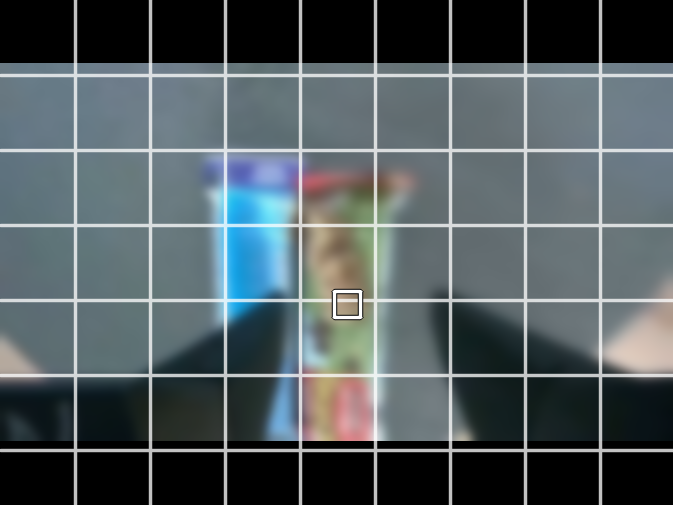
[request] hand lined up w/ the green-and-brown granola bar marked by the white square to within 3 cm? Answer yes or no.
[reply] Yes.
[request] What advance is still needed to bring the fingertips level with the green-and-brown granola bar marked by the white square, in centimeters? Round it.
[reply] 2 cm.
